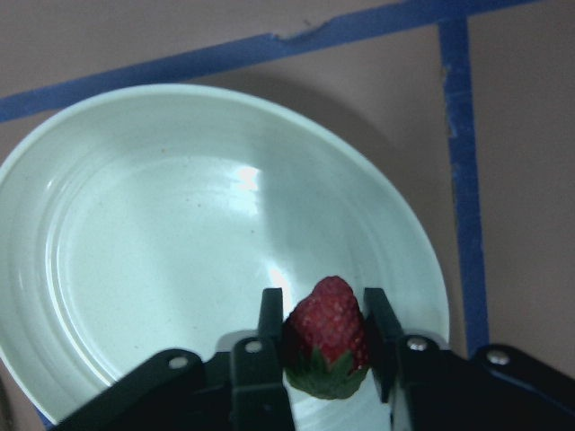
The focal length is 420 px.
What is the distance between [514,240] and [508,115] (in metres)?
0.051

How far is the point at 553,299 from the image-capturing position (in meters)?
0.177

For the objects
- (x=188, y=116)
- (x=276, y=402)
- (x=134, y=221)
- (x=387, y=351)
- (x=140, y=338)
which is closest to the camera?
(x=276, y=402)

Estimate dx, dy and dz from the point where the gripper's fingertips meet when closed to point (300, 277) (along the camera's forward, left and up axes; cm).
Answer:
(2.4, 0.9, 1.1)

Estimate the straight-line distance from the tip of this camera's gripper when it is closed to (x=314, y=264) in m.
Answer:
0.027

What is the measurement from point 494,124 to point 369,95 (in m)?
0.047

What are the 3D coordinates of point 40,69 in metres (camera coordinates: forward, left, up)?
(0.169, 0.102, 0.058)

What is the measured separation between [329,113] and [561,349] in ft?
0.478

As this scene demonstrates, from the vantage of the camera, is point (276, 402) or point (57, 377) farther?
point (57, 377)

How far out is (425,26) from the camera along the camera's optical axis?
0.481 feet

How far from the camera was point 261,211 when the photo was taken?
174 millimetres

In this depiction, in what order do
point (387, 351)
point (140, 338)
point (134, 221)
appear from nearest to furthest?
1. point (387, 351)
2. point (134, 221)
3. point (140, 338)

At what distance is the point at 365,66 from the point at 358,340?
9.6cm

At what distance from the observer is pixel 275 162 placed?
16.2 cm

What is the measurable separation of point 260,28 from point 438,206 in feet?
0.317

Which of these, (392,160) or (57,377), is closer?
(392,160)

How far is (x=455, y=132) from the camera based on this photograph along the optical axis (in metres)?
0.158

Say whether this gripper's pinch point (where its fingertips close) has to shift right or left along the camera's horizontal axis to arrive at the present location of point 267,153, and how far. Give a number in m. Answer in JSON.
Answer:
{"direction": "left", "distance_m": 0.022}

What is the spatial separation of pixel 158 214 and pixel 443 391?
0.136 m

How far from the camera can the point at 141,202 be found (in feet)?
0.588

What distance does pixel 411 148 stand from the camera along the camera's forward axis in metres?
0.162

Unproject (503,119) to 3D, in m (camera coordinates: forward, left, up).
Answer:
(0.154, -0.077, 0.035)

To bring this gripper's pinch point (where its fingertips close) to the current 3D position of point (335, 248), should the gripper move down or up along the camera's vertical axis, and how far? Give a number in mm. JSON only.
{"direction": "up", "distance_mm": 24}

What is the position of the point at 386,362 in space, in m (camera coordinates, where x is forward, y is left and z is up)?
(0.116, -0.025, -0.041)

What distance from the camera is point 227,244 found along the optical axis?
182 millimetres

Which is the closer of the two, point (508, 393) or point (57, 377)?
point (508, 393)

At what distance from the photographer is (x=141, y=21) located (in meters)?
0.158
